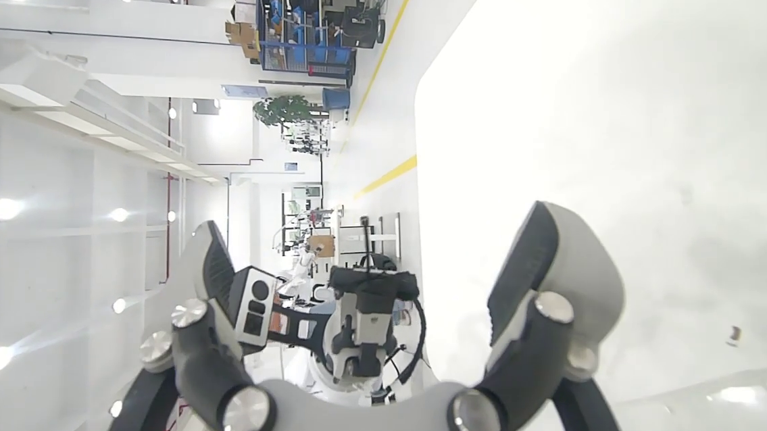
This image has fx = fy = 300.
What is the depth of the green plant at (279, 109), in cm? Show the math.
True span ~ 111.0 cm
Opposite edges: (254, 114), (310, 105)
Apparent span = sqrt((310 - 254)**2 + (114 - 105)**2) = 57 px
Depth = focal length * true span / apparent span = 300 * 111.0 / 57 = 584.2 cm
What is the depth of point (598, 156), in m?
0.25
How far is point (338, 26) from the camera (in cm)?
374.3
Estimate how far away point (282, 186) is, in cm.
718.7
